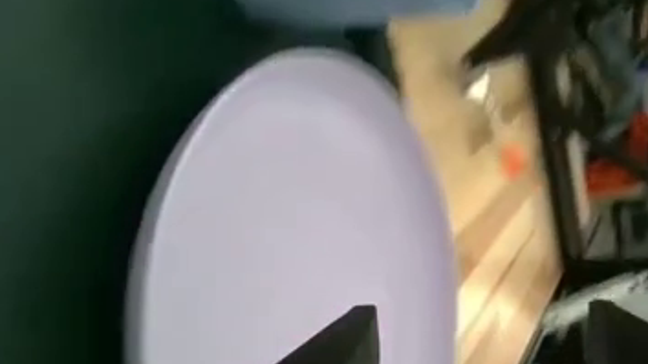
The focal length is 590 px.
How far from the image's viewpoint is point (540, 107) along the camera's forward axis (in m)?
0.71

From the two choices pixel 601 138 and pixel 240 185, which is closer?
pixel 240 185

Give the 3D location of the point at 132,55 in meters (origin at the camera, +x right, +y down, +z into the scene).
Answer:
(-0.074, -0.049, 0.255)

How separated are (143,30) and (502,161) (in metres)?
0.42

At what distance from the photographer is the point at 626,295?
2.274 ft

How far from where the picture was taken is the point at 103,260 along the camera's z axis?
235 millimetres

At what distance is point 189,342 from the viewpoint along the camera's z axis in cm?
24.3

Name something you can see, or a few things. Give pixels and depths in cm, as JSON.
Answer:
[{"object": "plate", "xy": [275, 258], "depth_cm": 30.1}]

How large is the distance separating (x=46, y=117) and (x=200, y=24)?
0.09 meters

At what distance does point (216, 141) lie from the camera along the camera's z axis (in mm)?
263

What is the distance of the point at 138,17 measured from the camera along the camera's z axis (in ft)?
0.85

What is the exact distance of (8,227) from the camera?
0.693 ft

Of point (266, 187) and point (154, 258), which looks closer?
point (154, 258)

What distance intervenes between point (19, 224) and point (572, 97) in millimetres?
651

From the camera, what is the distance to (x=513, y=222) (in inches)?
23.77

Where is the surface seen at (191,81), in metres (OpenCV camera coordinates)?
(-0.056, -0.044, 0.278)

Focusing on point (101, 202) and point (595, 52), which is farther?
point (595, 52)

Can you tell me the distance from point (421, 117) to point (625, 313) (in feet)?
1.22
